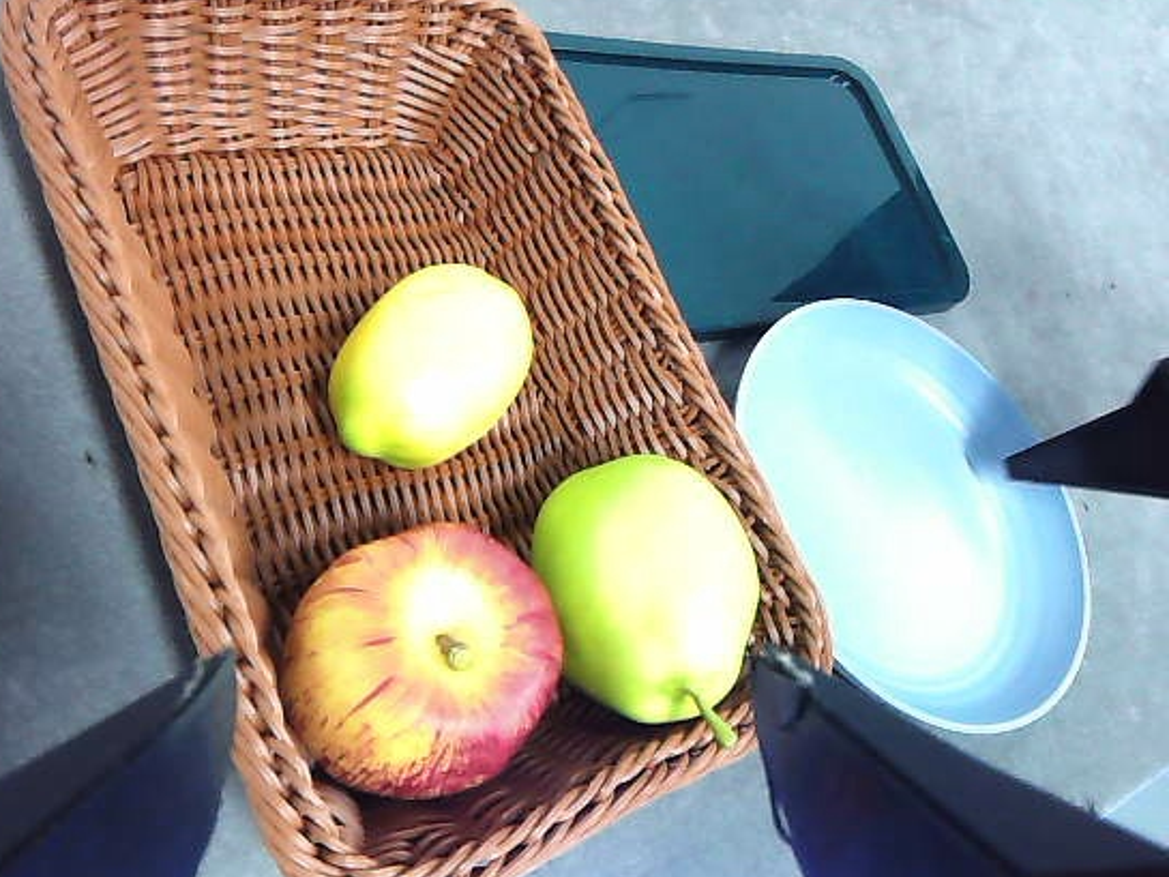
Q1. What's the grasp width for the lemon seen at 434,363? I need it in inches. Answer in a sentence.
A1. The width across the lemon seen at 434,363 works out to 2.1 in.

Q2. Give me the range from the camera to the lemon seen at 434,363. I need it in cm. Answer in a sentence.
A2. From the lens, the lemon seen at 434,363 is about 29.8 cm away.

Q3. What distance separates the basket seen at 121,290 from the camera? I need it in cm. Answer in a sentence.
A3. Seen from the camera, the basket seen at 121,290 lies at a depth of 26.1 cm.

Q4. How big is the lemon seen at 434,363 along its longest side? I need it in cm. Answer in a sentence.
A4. The span of the lemon seen at 434,363 along its longest direction is 7.8 cm.

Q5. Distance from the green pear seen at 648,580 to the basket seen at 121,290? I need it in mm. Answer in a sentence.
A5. The distance of the basket seen at 121,290 from the green pear seen at 648,580 is about 166 mm.

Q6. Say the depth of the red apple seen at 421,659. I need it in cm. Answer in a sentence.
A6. From the viewpoint of this photo, the red apple seen at 421,659 is 24.1 cm away.

